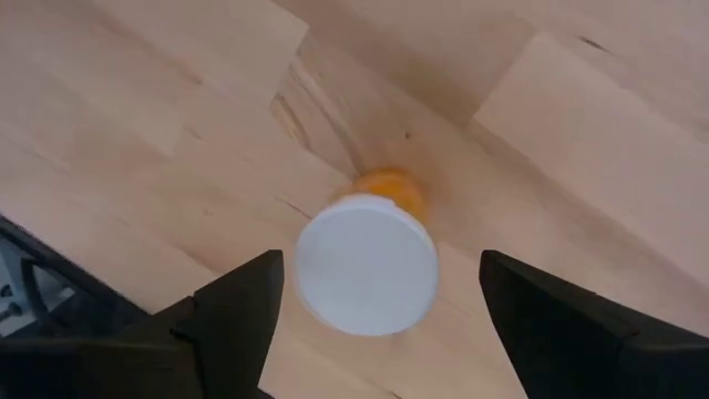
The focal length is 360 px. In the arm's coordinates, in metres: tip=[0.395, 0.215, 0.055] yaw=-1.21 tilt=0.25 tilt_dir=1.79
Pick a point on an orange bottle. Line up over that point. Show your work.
Orange bottle: pixel (366, 264)
Going straight down, the gripper lands at: (386, 263)
Offset right in the picture ~ -0.005 m
Offset up in the picture ~ 0.001 m
Picture right, in the arm's axes = (cos(yaw), sin(yaw)) = (cos(-1.21), sin(-1.21)) = (0.353, -0.936)
Picture up, in the arm's axes = (-sin(yaw), cos(yaw)) = (0.936, 0.353)
Move = offset right * picture right + offset up * picture up = -0.005 * (0.353, -0.936) + 0.001 * (0.936, 0.353) = (-0.001, 0.005) m
Goal = tip + move = (0.395, 0.215) + (-0.001, 0.005) = (0.394, 0.220) m
Distance to move = sqrt((-0.001)**2 + 0.005**2) = 0.005 m
Lined up already (within 0.02 m)? 0.005 < 0.02, so yes
